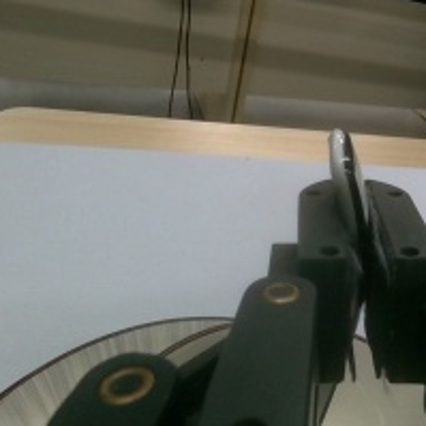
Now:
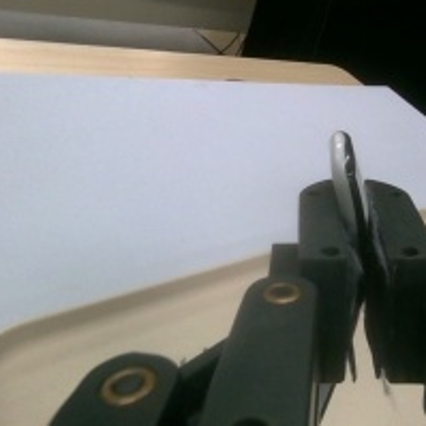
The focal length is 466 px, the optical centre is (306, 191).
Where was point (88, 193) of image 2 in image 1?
out of view
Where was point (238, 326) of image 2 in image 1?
on the gripper
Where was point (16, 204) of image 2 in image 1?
hidden
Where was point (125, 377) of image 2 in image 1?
on the gripper
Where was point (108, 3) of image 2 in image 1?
[349, 89]
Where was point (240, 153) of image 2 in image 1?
out of view
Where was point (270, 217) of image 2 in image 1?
out of view
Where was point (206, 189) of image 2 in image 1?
out of view
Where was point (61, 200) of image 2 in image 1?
out of view
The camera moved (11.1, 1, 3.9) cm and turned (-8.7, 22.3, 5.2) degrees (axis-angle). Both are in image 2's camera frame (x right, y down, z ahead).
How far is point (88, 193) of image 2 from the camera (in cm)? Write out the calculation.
Same point in image 1: out of view, so can't triangulate
Depth by eye ≈ 28.8 cm
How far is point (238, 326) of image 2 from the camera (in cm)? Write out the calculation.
Same point in image 1: it moves with the camera, so can't triangulate
Depth by eye ≈ 6.5 cm
